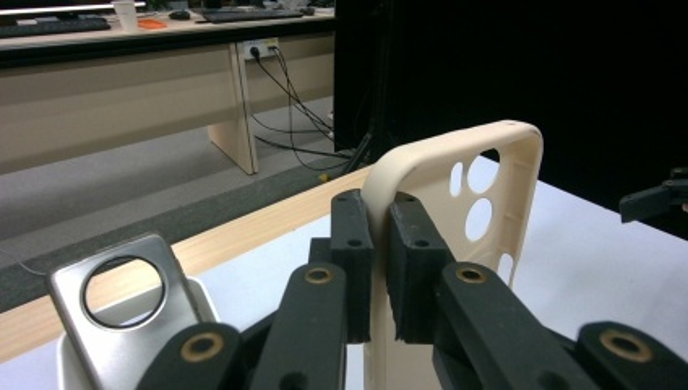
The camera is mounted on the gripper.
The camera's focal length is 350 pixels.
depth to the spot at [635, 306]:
0.39 m.
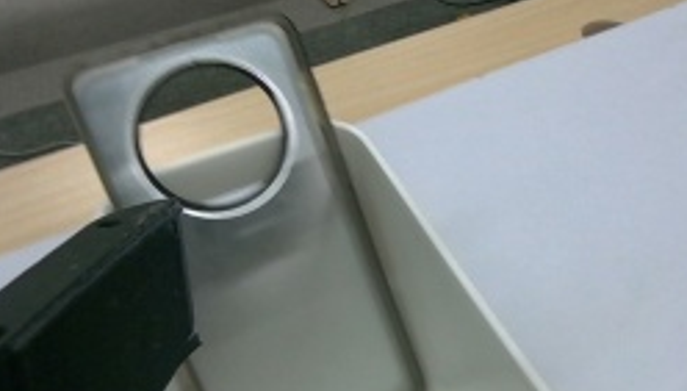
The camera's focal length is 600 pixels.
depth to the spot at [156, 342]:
0.09 m.
